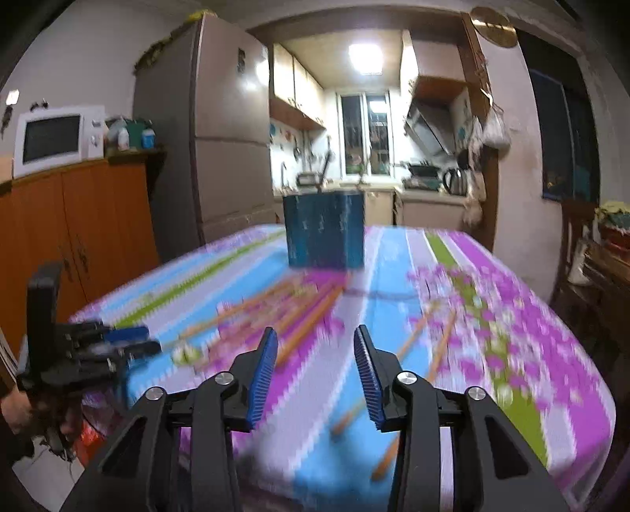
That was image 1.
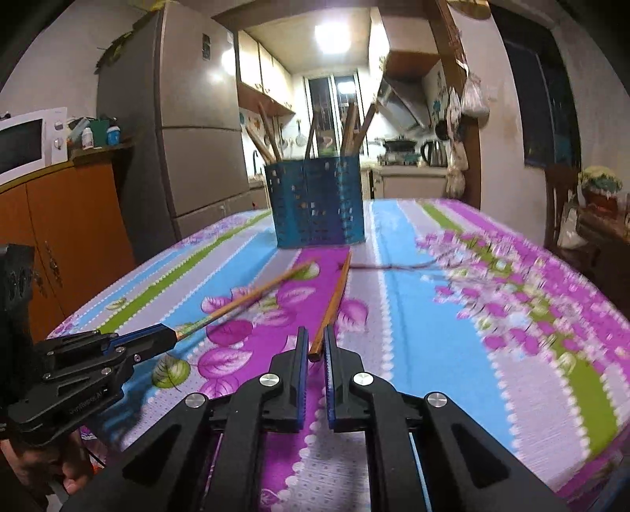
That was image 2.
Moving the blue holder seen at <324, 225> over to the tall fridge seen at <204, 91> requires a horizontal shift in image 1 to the left.
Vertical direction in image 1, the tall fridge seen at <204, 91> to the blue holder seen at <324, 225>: down.
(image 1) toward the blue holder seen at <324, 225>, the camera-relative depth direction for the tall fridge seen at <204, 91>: closer
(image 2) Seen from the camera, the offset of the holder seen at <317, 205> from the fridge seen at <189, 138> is 0.497 m to the right, 0.422 m down and 0.420 m back.
